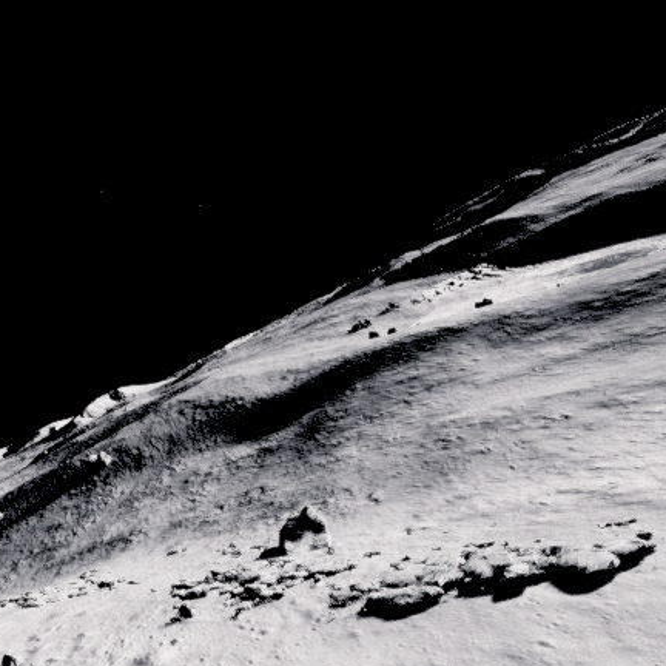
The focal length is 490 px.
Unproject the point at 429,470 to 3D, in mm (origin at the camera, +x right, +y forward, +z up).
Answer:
(6607, 36957, -9952)

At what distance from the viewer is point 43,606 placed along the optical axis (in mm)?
26983

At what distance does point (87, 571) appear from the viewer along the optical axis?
49315mm

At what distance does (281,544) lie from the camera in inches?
1207

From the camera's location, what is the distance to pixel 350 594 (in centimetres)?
1747

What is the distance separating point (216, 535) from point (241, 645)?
31.1m

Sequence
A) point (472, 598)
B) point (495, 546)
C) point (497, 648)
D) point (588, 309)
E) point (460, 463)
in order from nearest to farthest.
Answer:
point (497, 648) < point (472, 598) < point (495, 546) < point (460, 463) < point (588, 309)

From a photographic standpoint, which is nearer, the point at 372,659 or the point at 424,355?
the point at 372,659

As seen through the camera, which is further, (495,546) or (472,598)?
(495,546)

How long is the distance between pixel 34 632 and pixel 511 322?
67557 mm

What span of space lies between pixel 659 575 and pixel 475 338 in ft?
202

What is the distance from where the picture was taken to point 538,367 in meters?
54.4

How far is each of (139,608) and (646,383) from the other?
35.4m

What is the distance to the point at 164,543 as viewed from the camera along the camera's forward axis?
168ft

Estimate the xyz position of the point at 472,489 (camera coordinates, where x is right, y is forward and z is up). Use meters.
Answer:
(8.12, 31.36, -9.45)

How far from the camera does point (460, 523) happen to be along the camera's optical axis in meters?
26.6

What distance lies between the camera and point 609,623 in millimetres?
12767

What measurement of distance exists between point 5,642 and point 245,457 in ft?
181

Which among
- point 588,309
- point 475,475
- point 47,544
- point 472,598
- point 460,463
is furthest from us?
point 47,544

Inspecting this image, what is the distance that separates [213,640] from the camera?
16645 millimetres

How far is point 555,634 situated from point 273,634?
8333 millimetres

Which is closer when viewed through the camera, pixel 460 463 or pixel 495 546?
pixel 495 546

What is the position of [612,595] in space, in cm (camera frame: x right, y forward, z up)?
(701, 1390, -674)
